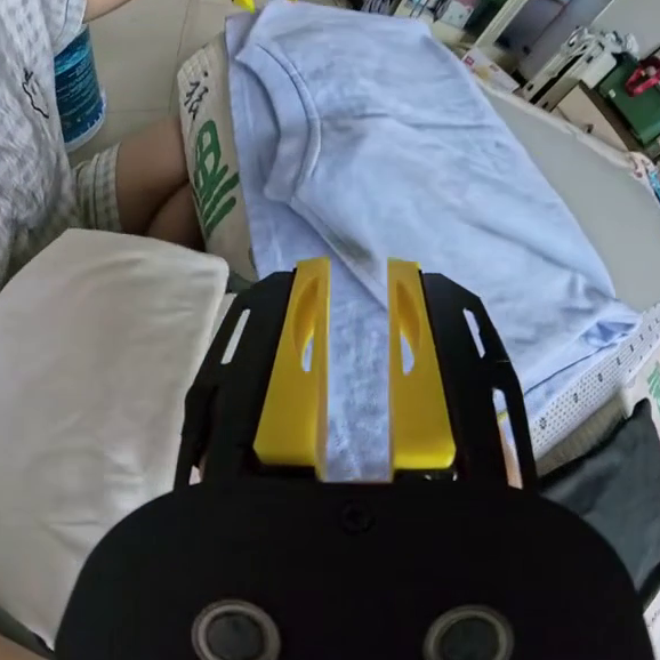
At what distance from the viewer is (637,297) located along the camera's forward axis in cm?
55.2

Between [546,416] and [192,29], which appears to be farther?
[192,29]

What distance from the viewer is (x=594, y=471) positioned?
312 millimetres

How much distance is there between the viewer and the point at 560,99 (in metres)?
1.726

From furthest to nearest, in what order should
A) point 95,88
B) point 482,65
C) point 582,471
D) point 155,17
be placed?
point 482,65, point 155,17, point 95,88, point 582,471

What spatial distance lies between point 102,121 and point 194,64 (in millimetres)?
846

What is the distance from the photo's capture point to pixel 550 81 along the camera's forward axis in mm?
1742

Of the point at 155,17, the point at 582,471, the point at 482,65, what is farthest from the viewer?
the point at 482,65

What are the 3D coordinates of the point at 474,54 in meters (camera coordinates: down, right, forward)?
(-2.263, 1.204, 1.866)

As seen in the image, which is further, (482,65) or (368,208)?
(482,65)

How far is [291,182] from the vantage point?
327 millimetres

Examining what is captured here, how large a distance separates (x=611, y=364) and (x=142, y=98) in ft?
5.977

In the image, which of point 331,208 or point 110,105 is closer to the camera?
point 331,208

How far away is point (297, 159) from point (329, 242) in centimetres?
11.5

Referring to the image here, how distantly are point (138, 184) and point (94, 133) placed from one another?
822mm

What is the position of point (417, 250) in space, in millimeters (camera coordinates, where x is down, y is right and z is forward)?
(-82, 92, 323)

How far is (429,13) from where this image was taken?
1643 millimetres

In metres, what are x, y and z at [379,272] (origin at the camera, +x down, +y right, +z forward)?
(-0.055, 0.048, 0.304)

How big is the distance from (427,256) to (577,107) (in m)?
2.651

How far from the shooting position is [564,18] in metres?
1.636

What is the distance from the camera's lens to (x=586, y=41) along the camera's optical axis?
1289mm

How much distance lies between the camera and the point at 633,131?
1.465 meters

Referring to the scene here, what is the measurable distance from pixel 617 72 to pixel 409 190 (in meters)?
2.998
